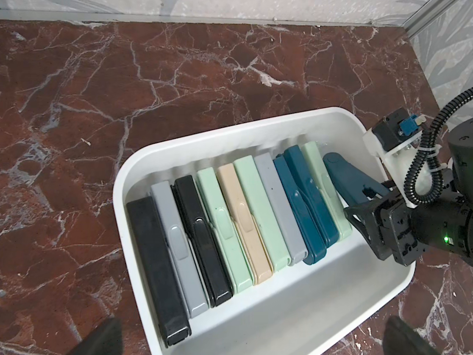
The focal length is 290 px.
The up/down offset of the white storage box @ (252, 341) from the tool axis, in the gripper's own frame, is 227 millimetres down.
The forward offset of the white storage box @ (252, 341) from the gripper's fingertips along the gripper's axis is 150 millimetres.
